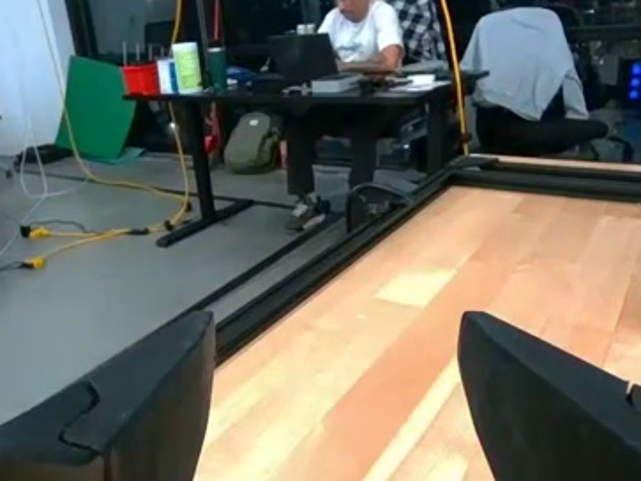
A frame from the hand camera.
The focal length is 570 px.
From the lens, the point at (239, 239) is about 317.5 centimetres away.
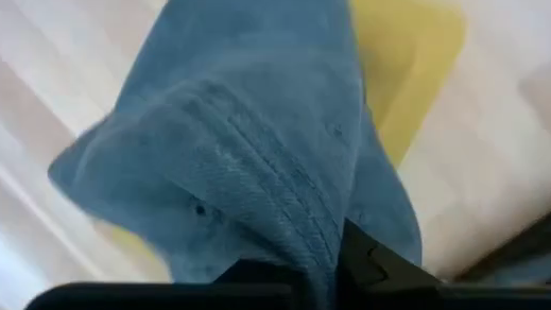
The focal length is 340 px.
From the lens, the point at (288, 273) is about 6.1 centimetres away.
